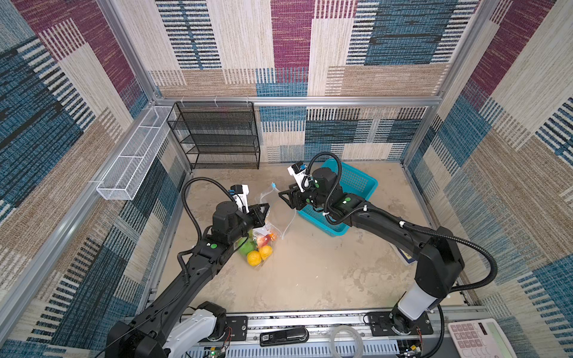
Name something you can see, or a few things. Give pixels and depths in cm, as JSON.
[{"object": "yellow toy pear", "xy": [254, 257], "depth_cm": 85.3}, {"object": "yellow toy lemon", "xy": [266, 251], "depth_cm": 87.7}, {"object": "black wire mesh shelf", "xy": [215, 135], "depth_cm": 112.4}]
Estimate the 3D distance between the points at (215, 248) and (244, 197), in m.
0.18
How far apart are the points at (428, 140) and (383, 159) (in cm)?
24.9
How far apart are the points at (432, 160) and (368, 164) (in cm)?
29.9
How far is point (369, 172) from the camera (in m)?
1.19
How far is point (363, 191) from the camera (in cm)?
107.4
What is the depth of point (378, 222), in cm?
54.1
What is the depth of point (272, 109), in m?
1.02
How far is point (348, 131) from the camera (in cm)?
112.1
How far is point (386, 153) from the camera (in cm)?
123.1
